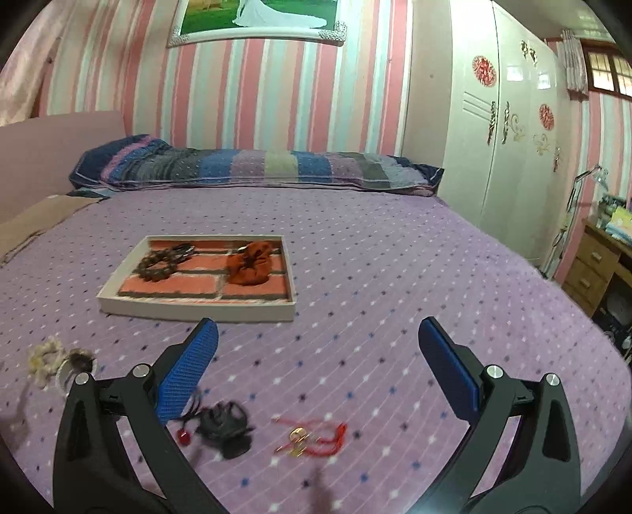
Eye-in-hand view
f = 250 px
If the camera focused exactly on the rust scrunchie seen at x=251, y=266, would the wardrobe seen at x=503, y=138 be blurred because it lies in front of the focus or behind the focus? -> behind the focus
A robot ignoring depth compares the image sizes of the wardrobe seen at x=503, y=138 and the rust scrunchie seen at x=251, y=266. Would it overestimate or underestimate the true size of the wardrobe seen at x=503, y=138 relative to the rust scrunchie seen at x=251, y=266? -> underestimate
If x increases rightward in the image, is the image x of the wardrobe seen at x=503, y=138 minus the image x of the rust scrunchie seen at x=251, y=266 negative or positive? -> positive
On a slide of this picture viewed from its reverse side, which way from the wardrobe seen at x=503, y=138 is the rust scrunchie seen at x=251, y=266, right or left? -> right
